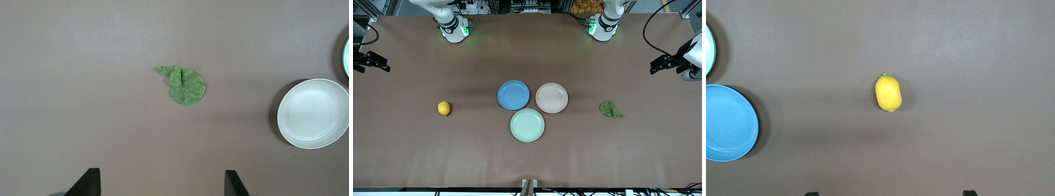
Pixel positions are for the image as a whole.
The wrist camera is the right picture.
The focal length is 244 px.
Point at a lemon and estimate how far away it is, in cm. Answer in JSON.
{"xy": [888, 93], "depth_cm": 55.8}
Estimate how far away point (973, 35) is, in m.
0.587
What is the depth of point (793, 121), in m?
0.629
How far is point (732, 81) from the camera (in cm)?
61.2
